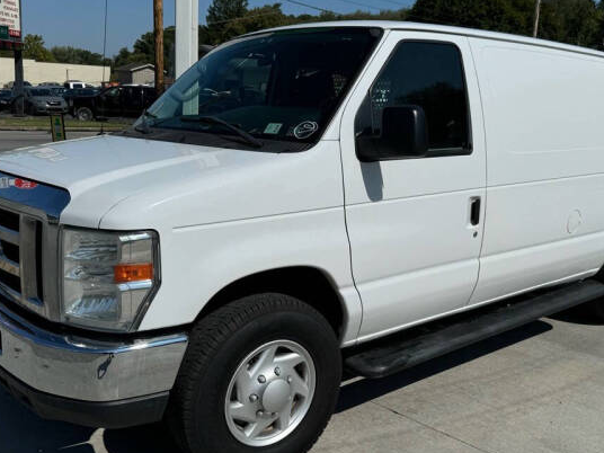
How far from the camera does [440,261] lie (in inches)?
147

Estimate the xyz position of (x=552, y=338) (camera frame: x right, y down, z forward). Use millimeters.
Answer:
(1980, 885, 5289)

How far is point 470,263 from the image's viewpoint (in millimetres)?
3901

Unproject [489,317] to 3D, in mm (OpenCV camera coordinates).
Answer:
(1192, 575, 4272)

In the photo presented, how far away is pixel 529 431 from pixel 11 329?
271cm

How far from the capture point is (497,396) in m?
4.20

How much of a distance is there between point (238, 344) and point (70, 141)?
1779 millimetres

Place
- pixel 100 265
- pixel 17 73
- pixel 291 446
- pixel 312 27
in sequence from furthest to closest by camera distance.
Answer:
pixel 17 73 > pixel 312 27 > pixel 291 446 > pixel 100 265

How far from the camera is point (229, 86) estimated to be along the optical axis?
3.88 metres

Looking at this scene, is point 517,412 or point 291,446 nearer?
point 291,446

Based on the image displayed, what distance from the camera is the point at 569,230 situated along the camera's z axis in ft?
15.2

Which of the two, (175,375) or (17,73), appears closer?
(175,375)

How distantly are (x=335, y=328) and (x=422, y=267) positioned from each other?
22.7 inches

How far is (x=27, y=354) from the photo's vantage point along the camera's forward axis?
2832 mm

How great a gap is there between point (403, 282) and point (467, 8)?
65.6 m

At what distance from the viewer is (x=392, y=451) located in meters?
3.54

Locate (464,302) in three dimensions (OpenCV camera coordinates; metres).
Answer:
(0.97, 0.45, 4.01)

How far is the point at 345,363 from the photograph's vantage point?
3528 millimetres

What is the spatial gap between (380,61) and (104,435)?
243cm

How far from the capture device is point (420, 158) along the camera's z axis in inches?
139

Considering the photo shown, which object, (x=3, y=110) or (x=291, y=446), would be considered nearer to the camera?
(x=291, y=446)

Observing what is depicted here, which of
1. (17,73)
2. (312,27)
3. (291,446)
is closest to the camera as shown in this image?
(291,446)

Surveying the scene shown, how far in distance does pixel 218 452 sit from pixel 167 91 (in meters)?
2.33
